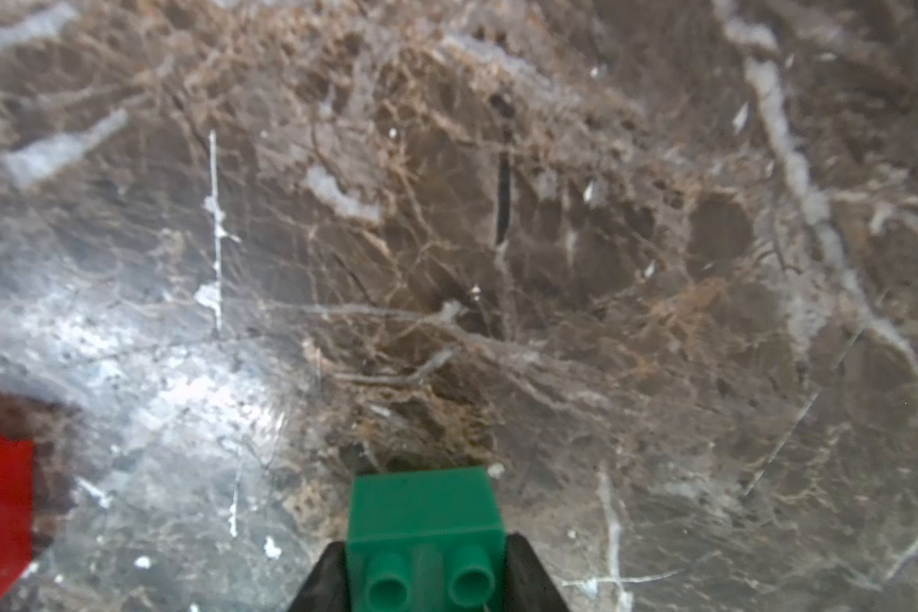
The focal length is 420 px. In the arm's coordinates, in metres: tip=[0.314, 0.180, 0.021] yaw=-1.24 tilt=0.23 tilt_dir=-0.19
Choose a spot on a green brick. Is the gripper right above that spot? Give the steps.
Green brick: at (426, 520)
Where the gripper would land: (429, 563)
Offset right in the picture ~ -0.001 m
Offset up in the picture ~ 0.015 m
Picture right, in the arm's axes = (cos(yaw), sin(yaw)) = (cos(-1.24), sin(-1.24)) = (0.325, -0.946)
Picture up, in the arm's axes = (-sin(yaw), cos(yaw)) = (0.946, 0.325)
Move = offset right * picture right + offset up * picture up = -0.001 * (0.325, -0.946) + 0.015 * (0.946, 0.325) = (0.014, 0.006) m
Goal = tip + move = (0.314, 0.180) + (0.014, 0.006) = (0.328, 0.186) m
Distance to move = sqrt(0.014**2 + 0.006**2) = 0.015 m
Lined up (within 0.02 m)? 0.015 < 0.02, so yes
